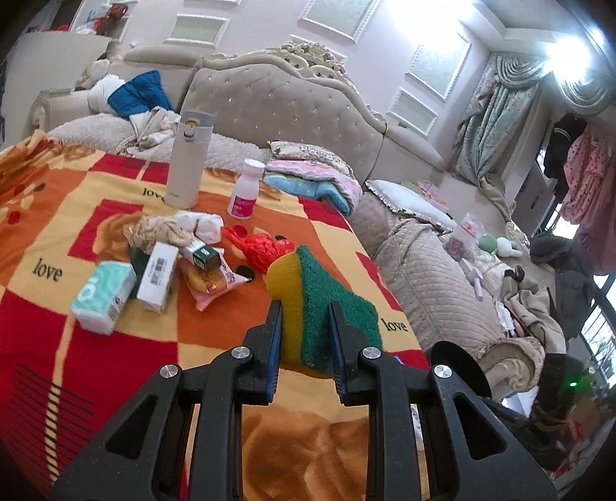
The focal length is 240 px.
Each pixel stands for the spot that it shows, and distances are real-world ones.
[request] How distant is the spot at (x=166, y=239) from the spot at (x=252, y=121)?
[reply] ~142 centimeters
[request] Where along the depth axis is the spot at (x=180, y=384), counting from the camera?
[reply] ~6 centimeters
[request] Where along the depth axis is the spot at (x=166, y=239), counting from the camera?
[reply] ~24 centimeters
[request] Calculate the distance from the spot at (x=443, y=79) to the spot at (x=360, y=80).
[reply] ~86 centimeters
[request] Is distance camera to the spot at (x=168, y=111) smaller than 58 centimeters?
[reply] no
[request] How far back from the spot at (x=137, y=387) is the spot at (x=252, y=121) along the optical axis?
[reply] ~122 centimeters
